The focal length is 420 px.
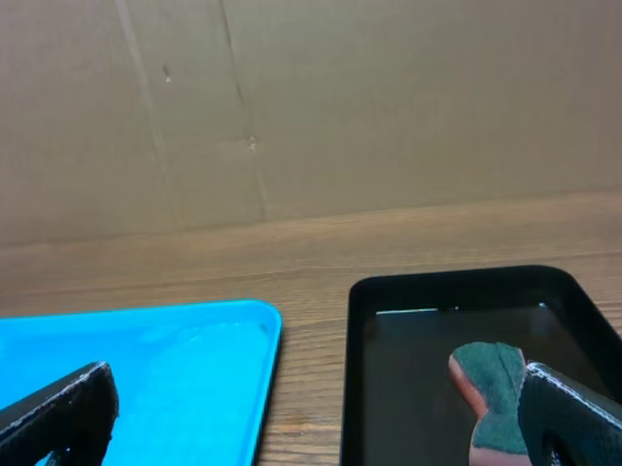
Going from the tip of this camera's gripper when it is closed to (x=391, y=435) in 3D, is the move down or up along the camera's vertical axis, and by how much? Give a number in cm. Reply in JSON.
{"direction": "down", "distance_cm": 10.4}

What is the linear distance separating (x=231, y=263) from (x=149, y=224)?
212 millimetres

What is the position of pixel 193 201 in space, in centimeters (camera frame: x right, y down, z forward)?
(-18.3, -5.0, 66.0)

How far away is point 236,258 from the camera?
0.570m

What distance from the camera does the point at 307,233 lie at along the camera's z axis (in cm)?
60.4

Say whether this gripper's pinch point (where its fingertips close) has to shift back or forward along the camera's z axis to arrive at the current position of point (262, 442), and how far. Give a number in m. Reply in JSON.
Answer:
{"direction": "forward", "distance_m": 0.209}

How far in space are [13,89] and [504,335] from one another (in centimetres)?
71.8

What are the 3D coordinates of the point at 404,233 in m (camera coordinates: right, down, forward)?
(0.125, 0.001, 0.559)

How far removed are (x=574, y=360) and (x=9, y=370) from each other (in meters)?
0.515

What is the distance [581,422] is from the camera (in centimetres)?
7.3

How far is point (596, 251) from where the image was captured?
0.454 meters

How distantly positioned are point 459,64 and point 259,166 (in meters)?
0.304

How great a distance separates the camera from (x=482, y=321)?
1.225 ft

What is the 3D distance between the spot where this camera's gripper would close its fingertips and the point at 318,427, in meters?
0.238

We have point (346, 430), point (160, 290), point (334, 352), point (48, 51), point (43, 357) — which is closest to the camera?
point (346, 430)

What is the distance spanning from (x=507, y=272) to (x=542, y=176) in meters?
0.287

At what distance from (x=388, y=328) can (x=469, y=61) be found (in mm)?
367

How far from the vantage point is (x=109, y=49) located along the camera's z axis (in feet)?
1.880

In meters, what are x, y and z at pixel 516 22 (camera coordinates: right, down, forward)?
(0.253, -0.259, 0.509)

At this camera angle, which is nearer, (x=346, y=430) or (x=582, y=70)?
(x=346, y=430)

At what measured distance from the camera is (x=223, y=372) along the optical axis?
373mm

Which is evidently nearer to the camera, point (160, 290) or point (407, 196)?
point (160, 290)

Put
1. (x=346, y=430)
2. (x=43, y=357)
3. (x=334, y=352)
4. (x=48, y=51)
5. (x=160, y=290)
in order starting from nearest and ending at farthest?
1. (x=346, y=430)
2. (x=334, y=352)
3. (x=43, y=357)
4. (x=160, y=290)
5. (x=48, y=51)

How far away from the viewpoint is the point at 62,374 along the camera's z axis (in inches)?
15.78

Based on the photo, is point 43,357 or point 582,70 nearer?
point 43,357

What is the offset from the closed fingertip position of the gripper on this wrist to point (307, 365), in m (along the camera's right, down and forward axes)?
(-0.003, 0.081, 0.270)

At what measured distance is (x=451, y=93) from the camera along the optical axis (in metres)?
0.553
